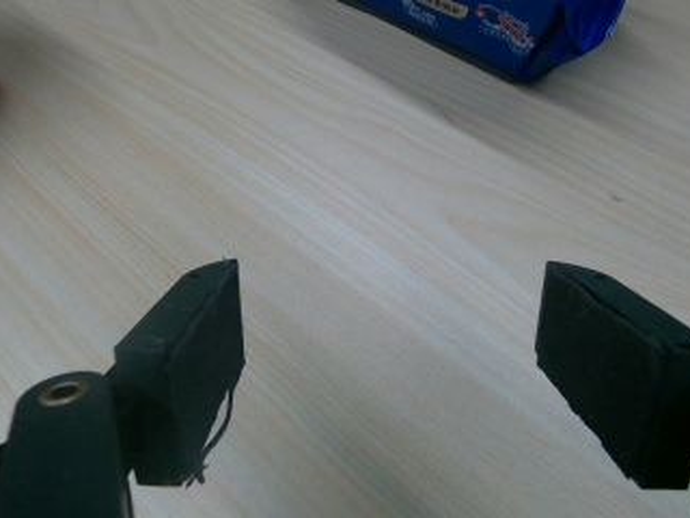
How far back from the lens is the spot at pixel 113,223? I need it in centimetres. About 20.3 cm.
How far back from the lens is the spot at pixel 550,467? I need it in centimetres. About 14.9 cm.
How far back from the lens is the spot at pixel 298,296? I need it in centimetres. About 18.3 cm.
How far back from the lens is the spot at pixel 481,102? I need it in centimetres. About 24.2 cm.
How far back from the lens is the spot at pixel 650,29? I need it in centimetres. About 27.5 cm.
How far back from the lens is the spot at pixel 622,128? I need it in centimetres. About 23.1 cm.
